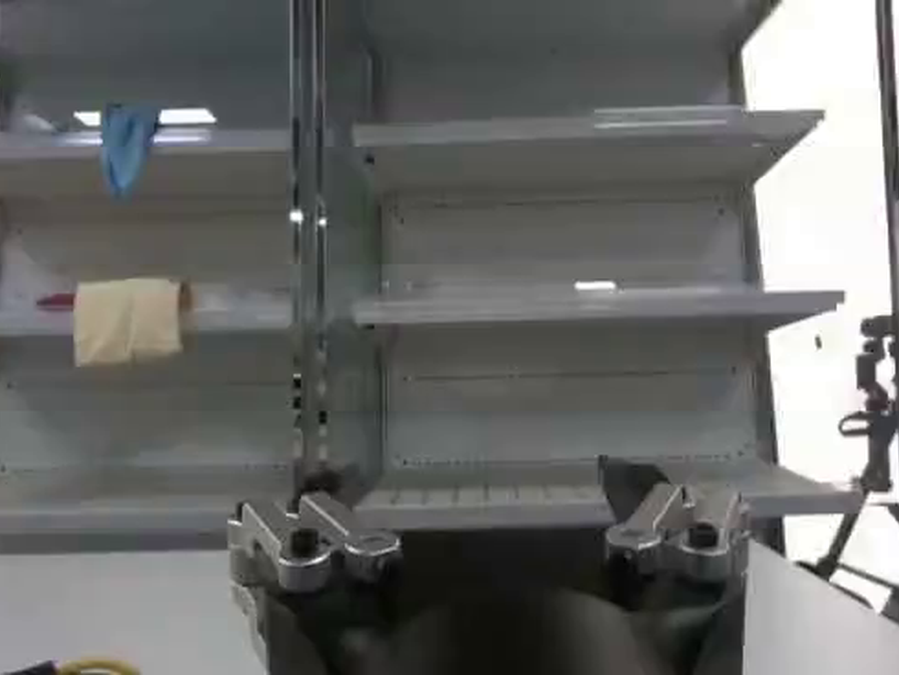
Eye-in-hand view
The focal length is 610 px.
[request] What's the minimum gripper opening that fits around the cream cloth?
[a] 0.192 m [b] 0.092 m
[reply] [a]
